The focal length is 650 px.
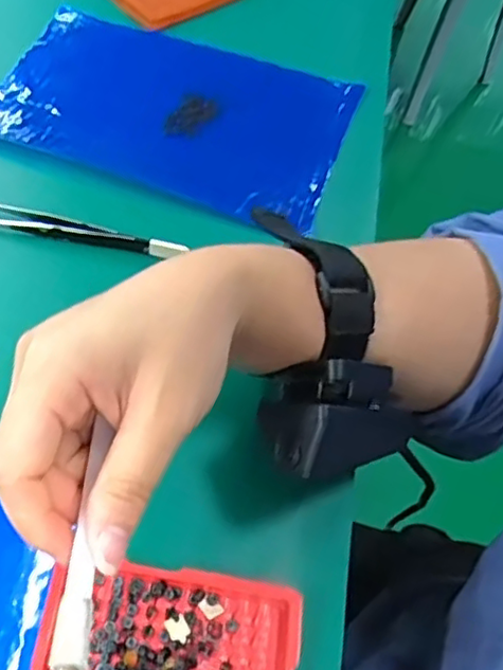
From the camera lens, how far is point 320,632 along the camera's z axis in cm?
27.4

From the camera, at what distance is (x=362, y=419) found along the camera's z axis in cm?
27.1

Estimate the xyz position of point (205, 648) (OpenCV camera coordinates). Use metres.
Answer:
(-0.019, 0.124, 0.253)

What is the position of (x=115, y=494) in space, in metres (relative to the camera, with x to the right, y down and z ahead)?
(-0.043, 0.051, 0.200)

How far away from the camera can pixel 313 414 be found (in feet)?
0.840

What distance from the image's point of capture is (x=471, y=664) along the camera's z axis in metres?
0.301

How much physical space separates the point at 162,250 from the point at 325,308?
120 mm

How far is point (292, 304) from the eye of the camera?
10.40 inches

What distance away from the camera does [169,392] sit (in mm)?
209

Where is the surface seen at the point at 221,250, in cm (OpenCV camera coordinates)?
(-1.3, -3.3, 25.9)

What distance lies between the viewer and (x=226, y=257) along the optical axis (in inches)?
9.96

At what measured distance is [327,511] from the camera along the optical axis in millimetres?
292

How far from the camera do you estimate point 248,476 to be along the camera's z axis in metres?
0.303

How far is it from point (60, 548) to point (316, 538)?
0.409 feet
